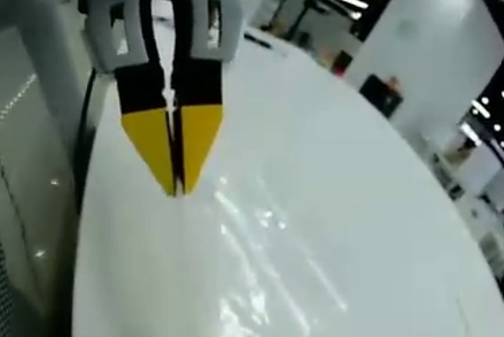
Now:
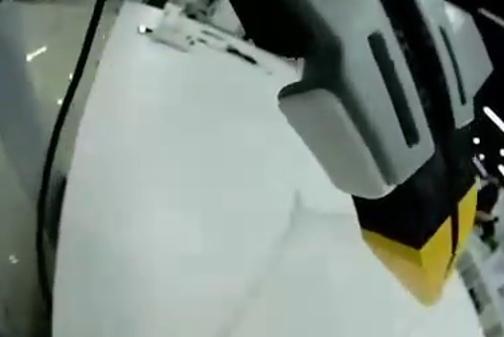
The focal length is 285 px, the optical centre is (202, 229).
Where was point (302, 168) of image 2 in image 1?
[315, 135]
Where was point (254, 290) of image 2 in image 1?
[268, 223]
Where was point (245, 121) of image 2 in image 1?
[260, 94]
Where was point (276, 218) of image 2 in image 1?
[290, 170]
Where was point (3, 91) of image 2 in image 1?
[43, 53]
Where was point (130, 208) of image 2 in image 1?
hidden
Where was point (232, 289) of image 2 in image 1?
[247, 220]
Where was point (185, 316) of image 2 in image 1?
[203, 236]
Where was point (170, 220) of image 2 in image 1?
hidden
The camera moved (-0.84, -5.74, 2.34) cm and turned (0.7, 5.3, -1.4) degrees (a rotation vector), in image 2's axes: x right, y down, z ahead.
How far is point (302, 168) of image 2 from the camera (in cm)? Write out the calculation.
Same point in image 1: (315, 135)
Lens distortion: too large to triangulate
Estimated depth: about 48.2 cm
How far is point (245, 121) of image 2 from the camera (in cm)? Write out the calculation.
Same point in image 1: (260, 94)
Lens distortion: too large to triangulate
Estimated depth: about 50.1 cm
